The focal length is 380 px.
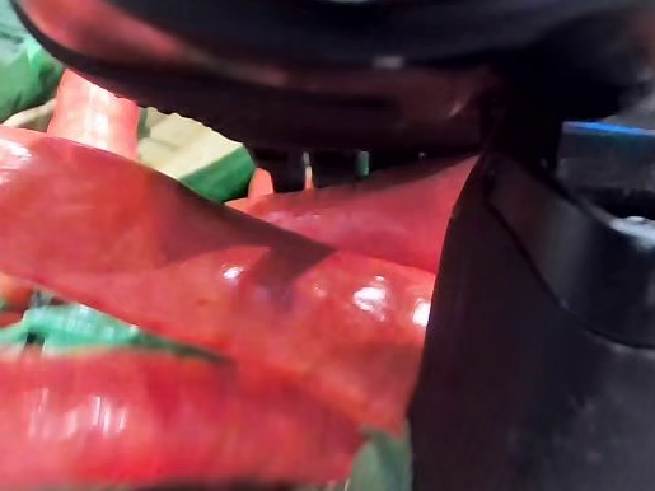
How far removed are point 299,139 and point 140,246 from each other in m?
0.05

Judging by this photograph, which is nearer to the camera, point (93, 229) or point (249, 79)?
point (249, 79)

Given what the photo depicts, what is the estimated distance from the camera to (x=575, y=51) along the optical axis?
0.148 feet

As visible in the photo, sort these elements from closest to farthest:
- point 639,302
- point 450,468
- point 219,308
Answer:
1. point 639,302
2. point 450,468
3. point 219,308

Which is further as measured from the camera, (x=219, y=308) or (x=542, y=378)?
(x=219, y=308)

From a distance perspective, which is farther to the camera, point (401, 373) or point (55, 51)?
point (401, 373)

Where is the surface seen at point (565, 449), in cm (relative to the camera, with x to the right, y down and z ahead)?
(3.2, 2.8, 4.9)

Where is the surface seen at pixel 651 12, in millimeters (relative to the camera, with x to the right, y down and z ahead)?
(38, -27, 41)

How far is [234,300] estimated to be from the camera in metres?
0.09

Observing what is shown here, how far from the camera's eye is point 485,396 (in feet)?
0.19

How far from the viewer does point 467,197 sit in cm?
6.1

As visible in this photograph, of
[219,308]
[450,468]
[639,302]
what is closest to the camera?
[639,302]

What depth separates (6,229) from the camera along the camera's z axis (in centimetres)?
9.0

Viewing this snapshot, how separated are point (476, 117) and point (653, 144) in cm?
2.4

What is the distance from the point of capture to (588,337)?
0.145ft

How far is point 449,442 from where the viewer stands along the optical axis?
65mm

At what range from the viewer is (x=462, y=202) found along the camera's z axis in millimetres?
63

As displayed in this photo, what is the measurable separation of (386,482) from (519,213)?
6.5 cm

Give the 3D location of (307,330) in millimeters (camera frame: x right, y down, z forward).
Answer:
(-4, 19, 84)

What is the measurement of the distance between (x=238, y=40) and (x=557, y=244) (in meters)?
0.05

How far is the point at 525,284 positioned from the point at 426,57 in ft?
0.10

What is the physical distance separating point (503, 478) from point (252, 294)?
59 millimetres

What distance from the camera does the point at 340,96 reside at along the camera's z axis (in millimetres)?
56
